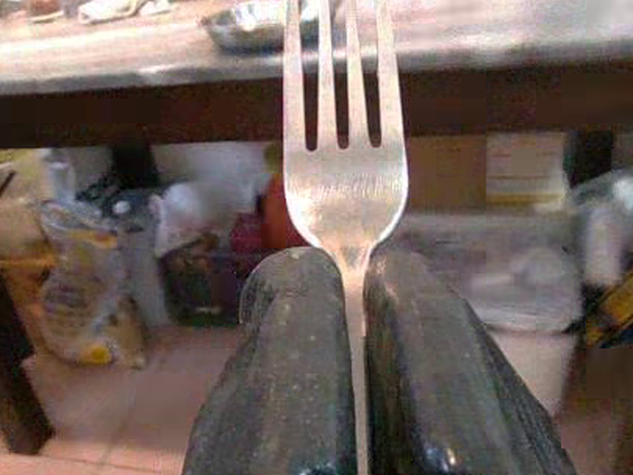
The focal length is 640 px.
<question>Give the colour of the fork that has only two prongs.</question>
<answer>It's silver, but has four prongs.</answer>
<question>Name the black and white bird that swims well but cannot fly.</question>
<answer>A penguin.</answer>
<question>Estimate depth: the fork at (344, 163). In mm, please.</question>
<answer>122</answer>
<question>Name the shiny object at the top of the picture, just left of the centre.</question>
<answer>A metal bowl.</answer>
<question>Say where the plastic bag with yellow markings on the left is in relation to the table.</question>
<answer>Under the table.</answer>
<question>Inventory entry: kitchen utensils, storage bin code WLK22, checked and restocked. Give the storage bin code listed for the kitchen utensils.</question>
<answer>The storage bin code is WLK22.</answer>
